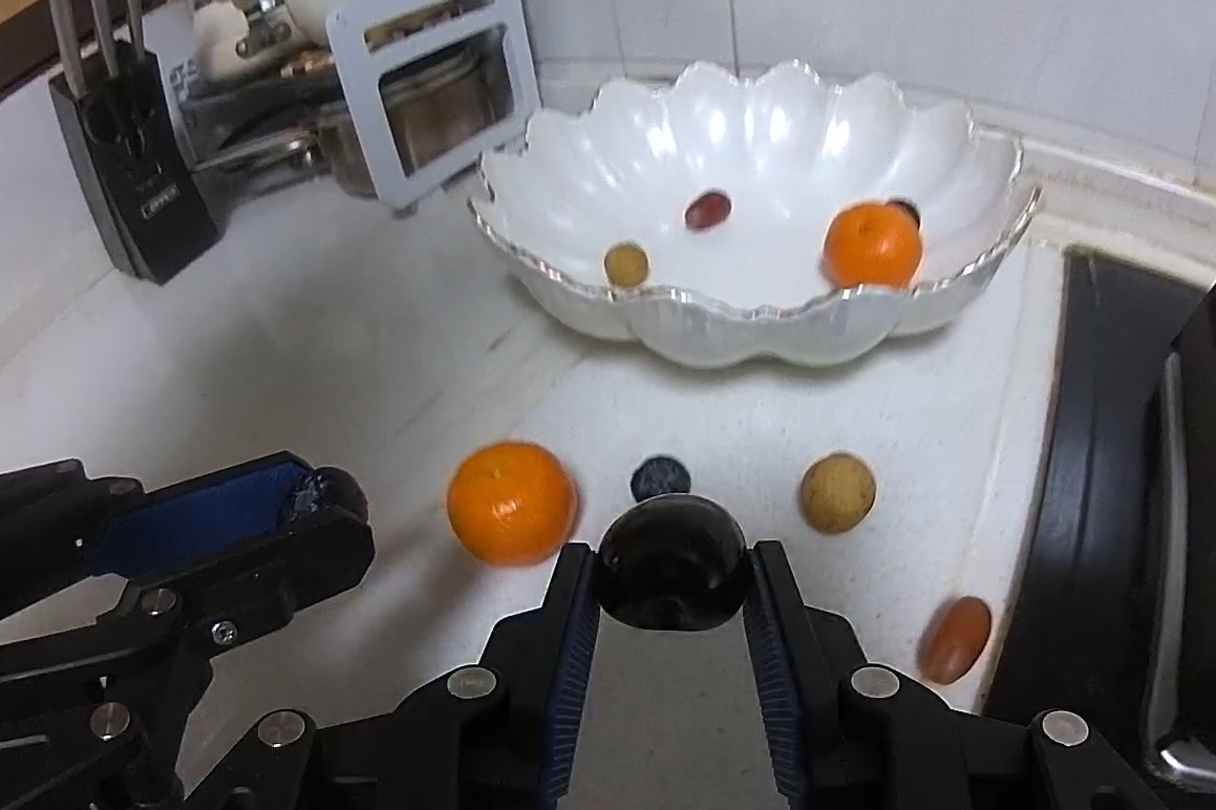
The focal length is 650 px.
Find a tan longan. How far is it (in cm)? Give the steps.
Location: (837, 494)
Edges: (803, 519), (868, 468)
Apparent span = √((868 - 803)² + (519 - 468)²) = 83 px
Actual span ≈ 2.8 cm
Depth = focal length · actual span / apparent span = 650 · 2.8 / 83 = 21.9 cm
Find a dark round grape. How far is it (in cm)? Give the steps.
Location: (673, 562)
Edges: (597, 559), (752, 564)
Apparent span = √((752 - 597)² + (564 - 559)²) = 155 px
Actual span ≈ 2.8 cm
Depth = focal length · actual span / apparent span = 650 · 2.8 / 155 = 11.7 cm
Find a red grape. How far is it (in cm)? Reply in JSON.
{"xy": [709, 208], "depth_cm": 35.8}
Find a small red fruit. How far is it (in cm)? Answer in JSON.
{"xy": [956, 638], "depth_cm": 16.9}
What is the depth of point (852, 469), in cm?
21.1
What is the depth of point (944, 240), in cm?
31.7
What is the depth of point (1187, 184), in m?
0.307
